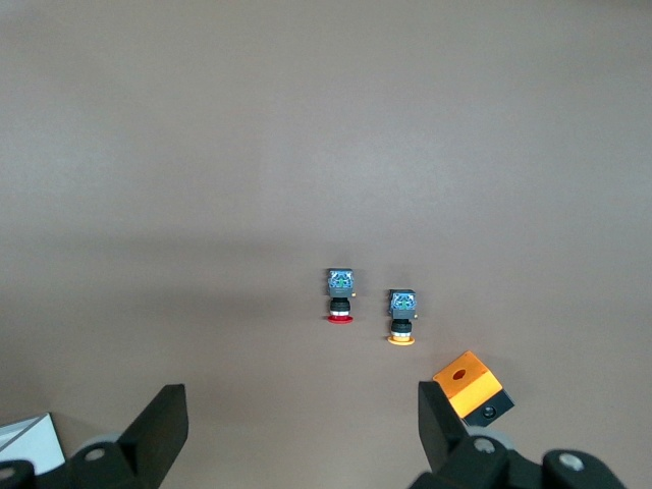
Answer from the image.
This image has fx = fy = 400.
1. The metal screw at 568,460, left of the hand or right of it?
right
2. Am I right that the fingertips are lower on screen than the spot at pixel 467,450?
no
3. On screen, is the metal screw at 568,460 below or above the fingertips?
below
